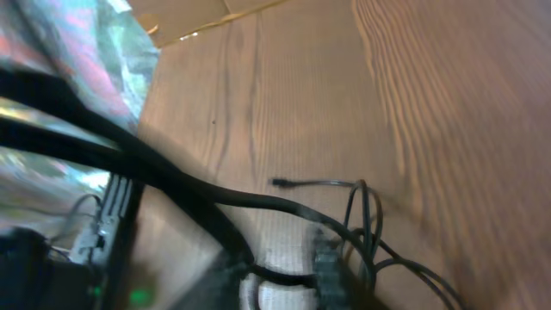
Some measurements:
What's the as-the-crow-flies distance from pixel (525, 210) to pixel (149, 231)? Report lengths in cm. Round it. 45 cm
Pixel (411, 182): more than 10 cm from the lens or not? Return a boolean. true
What's the camera's distance to pixel (149, 231)? Report lengths in cm. Round it. 42 cm
What's the z-distance of pixel (356, 63) from the camera? Report lengths in cm. Round it. 43 cm
what's the gap in depth from pixel (34, 294) to pixel (398, 53)
Report lengths in cm. Round it. 13 cm
Pixel (398, 53) to pixel (356, 63), how far? Report lengths in cm. Round it. 6 cm
